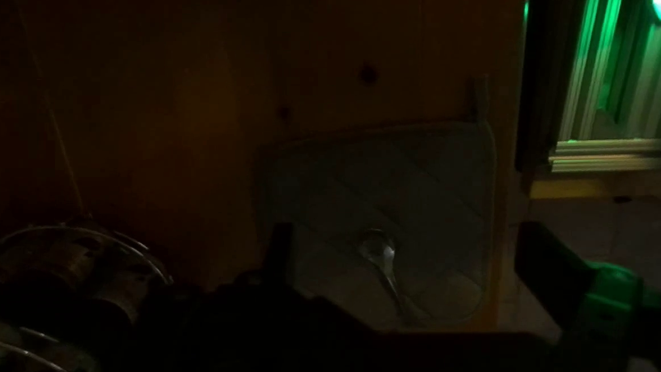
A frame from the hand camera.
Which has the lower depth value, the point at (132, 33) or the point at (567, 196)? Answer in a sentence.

Between the point at (132, 33) and the point at (567, 196), the one that comes first in depth is the point at (132, 33).

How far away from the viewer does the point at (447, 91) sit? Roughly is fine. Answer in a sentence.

The point at (447, 91) has a depth from the camera of 0.35 meters.

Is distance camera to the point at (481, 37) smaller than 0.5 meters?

Yes.

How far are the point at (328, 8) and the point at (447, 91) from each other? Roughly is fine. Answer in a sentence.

The point at (328, 8) and the point at (447, 91) are 0.12 meters apart.

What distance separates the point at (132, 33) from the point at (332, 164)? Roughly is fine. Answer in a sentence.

Measured in 3D, the distance from the point at (132, 33) to the point at (332, 164) is 0.19 meters.

